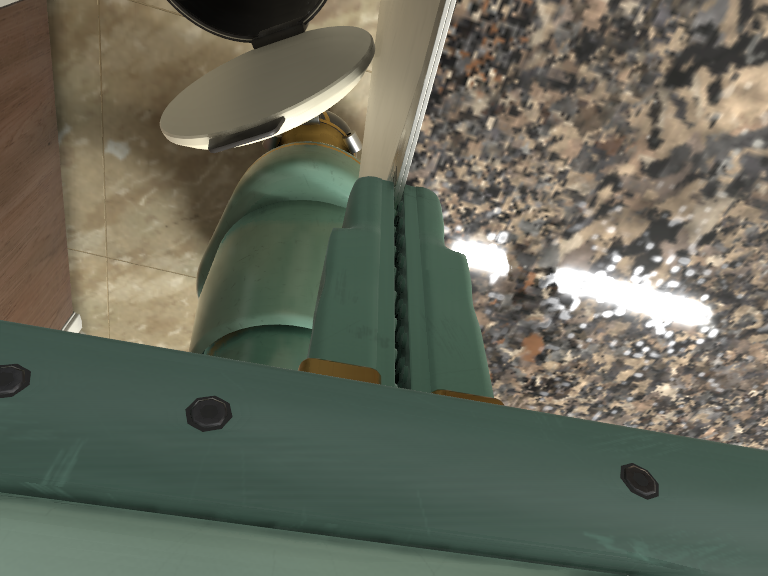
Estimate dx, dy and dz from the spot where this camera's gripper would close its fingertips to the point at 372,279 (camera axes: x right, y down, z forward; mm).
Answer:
(-4, 19, -45)

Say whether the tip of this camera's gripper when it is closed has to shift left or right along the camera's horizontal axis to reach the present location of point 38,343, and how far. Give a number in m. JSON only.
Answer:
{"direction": "left", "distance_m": 0.040}

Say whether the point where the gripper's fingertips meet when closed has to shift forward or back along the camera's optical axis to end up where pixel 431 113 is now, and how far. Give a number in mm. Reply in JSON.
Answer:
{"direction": "forward", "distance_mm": 30}

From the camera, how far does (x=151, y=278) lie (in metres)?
1.375

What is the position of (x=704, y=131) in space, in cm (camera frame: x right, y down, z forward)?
(10.7, -5.2, 18.4)

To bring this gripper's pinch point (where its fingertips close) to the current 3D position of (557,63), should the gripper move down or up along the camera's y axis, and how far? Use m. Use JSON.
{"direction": "up", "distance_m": 0.049}

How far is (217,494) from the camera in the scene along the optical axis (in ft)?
0.171

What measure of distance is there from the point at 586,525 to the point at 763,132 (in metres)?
0.180

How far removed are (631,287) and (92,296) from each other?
1.464 meters

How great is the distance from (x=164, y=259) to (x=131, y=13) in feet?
1.811

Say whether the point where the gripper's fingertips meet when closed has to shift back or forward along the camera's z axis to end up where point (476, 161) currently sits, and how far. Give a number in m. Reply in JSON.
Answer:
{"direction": "forward", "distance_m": 0.040}

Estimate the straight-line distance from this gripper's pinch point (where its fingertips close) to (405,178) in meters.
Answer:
0.015

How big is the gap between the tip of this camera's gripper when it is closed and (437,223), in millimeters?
23

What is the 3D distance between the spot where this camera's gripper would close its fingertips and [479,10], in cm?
6.8

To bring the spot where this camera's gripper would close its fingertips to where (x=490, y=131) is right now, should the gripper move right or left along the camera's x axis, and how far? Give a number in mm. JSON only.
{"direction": "right", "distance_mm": 34}

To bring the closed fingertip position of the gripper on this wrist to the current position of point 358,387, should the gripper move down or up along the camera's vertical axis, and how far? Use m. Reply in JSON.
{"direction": "down", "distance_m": 0.032}

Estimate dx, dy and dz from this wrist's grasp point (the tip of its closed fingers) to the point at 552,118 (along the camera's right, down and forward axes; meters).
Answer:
(0.054, -0.036, 0.030)

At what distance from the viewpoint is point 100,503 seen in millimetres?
51

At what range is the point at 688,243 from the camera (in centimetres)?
21.1

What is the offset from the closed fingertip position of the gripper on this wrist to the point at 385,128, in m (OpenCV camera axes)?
(-0.001, -0.064, 0.140)
